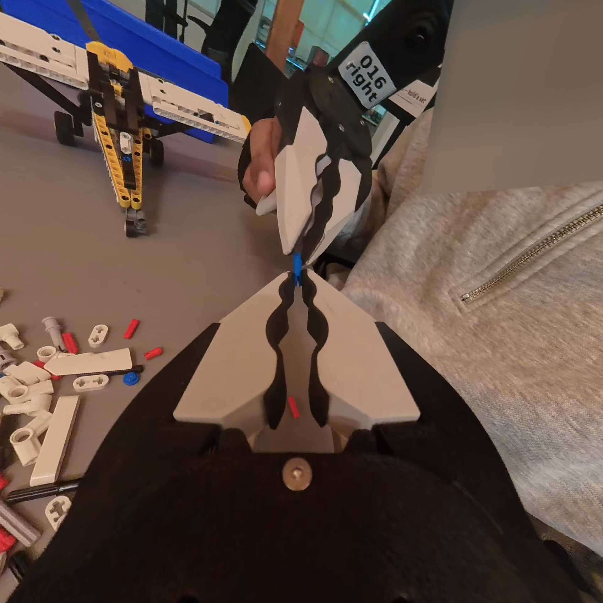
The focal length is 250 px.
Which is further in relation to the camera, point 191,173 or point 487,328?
point 191,173

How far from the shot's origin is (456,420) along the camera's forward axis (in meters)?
0.064

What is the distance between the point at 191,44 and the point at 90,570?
493.3 centimetres

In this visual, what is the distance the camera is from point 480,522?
0.044 metres

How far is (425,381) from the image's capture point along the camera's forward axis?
0.074 m

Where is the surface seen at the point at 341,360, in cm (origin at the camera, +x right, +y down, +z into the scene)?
(1.3, 1.9, 8.1)

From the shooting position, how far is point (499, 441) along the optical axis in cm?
16.8

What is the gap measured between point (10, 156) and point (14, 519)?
1.012ft

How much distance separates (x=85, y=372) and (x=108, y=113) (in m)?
0.220

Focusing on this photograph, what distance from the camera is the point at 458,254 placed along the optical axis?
0.760 ft

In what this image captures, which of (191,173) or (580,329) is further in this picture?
(191,173)

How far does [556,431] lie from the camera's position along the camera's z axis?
0.484ft

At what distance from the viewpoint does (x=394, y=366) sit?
0.259 feet

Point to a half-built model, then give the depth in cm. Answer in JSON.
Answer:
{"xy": [117, 124], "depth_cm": 22.2}

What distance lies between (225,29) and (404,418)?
2342 millimetres

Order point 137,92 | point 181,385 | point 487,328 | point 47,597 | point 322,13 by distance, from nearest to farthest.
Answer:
point 47,597 < point 181,385 < point 487,328 < point 137,92 < point 322,13

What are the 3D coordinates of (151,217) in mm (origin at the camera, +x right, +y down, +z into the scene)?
(-159, -89, 268)

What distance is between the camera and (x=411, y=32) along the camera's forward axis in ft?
0.514
